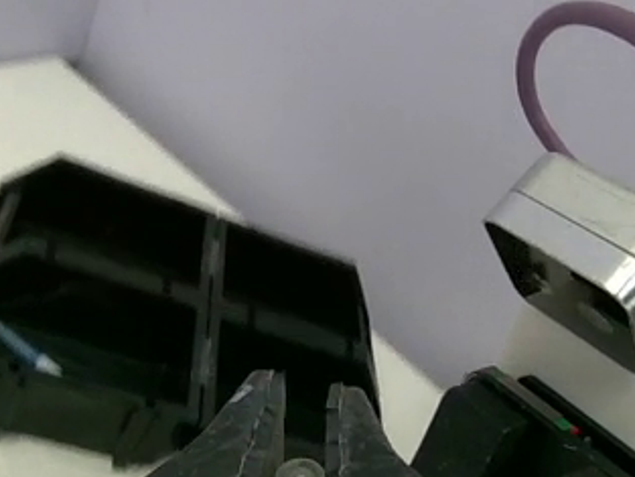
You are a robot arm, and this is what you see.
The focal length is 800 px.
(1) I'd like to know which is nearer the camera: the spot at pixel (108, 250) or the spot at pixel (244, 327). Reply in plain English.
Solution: Of the spot at pixel (108, 250) and the spot at pixel (244, 327), nearest the camera position is the spot at pixel (244, 327).
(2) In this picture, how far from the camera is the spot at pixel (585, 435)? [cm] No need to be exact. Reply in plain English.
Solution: From the lens, the spot at pixel (585, 435) is about 19 cm away.
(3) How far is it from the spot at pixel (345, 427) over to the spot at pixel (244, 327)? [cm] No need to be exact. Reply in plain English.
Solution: The vector from the spot at pixel (345, 427) to the spot at pixel (244, 327) has a length of 52 cm.
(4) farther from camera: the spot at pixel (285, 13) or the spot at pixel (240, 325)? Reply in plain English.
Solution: Between the spot at pixel (285, 13) and the spot at pixel (240, 325), the more distant from the lens is the spot at pixel (285, 13).
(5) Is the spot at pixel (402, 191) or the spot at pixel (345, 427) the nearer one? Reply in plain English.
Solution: Between the spot at pixel (402, 191) and the spot at pixel (345, 427), the one closer to the camera is the spot at pixel (345, 427).
